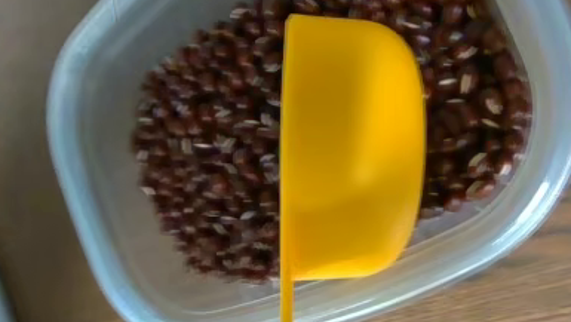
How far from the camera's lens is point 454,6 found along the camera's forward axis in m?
0.135

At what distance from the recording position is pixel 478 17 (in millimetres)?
132

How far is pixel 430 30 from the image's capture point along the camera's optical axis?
14.0cm

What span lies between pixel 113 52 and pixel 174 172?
47mm

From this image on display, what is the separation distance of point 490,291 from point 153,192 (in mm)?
133

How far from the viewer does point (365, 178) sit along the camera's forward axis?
4.16 inches

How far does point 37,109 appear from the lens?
30.7 centimetres

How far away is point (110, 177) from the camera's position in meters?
0.183

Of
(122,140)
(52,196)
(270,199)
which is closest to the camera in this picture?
(270,199)

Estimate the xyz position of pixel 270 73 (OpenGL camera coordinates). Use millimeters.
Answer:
(-5, 29, -165)

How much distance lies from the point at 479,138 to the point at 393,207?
0.145ft

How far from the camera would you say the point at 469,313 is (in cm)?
17.7

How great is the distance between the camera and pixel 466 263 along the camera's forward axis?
109 mm

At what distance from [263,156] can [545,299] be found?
4.37 inches

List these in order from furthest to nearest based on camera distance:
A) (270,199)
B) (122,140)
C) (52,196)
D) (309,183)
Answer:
(52,196), (122,140), (270,199), (309,183)

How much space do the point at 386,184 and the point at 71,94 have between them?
12.1 cm

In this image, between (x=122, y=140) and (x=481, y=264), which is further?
(x=122, y=140)

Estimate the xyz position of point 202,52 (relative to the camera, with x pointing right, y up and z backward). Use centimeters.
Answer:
(-3.0, 3.8, -17.6)

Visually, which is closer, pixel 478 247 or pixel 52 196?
pixel 478 247

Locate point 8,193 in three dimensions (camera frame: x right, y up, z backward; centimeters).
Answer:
(-18.8, -2.3, -32.9)

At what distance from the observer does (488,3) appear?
130 millimetres

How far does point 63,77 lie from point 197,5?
0.178 ft

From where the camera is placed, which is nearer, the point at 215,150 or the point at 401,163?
the point at 401,163
